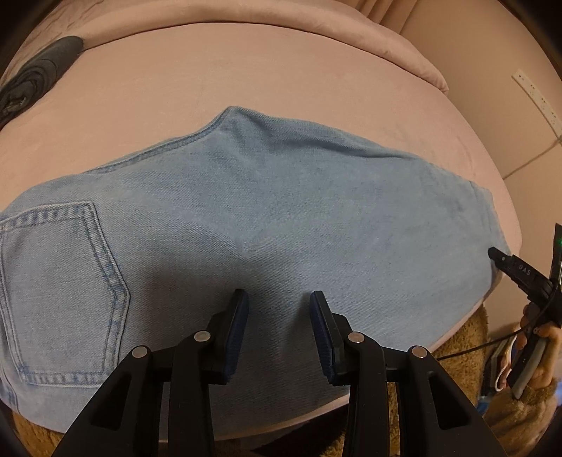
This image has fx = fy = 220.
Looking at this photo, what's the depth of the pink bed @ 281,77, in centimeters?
20 cm.

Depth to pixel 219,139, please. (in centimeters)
13 cm.

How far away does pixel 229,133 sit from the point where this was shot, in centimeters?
13 cm.

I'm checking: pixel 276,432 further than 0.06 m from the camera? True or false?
True.

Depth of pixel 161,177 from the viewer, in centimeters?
11 cm.

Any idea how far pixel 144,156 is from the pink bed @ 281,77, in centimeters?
18 cm.

